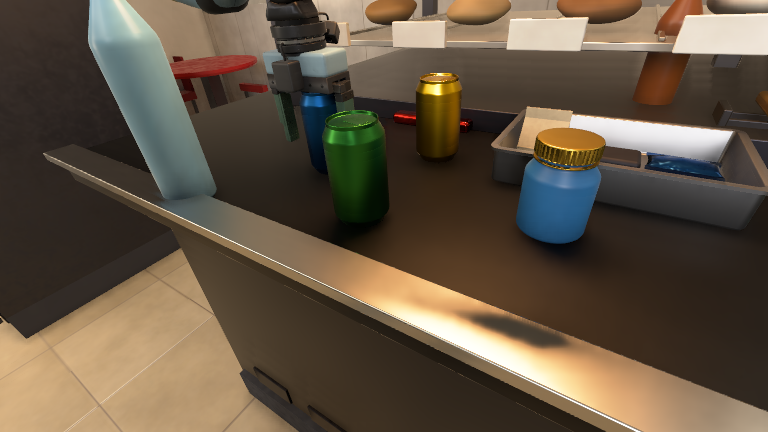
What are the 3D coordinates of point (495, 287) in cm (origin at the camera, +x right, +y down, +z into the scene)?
(9.9, 6.4, 30.3)

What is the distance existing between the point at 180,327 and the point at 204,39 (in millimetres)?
2642

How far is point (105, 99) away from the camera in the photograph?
4.739 ft

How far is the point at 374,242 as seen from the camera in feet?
1.207

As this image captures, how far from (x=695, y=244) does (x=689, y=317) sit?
4.31 inches

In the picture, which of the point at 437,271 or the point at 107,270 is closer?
the point at 437,271

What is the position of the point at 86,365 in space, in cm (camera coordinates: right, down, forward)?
(-114.3, 57.4, 130.4)

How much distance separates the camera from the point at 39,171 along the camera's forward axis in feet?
4.361

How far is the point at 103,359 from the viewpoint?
1.321 metres

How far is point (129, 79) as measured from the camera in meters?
0.363

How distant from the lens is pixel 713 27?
0.385 metres

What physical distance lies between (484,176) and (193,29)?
3.348m

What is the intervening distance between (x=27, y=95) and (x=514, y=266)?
1.779 metres

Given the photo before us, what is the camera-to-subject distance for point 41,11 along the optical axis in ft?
4.020

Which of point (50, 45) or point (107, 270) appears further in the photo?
point (107, 270)

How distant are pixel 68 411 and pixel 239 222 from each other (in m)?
1.360

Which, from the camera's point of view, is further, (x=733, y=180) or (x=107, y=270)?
(x=107, y=270)

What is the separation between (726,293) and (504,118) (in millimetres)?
391

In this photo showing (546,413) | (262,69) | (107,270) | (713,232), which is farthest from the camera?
(262,69)

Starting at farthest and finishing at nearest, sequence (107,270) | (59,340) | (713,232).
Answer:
(107,270) → (59,340) → (713,232)

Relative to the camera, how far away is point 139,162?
1.972 feet

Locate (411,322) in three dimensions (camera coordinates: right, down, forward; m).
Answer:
(0.021, 0.081, 0.259)

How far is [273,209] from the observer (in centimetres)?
43.9
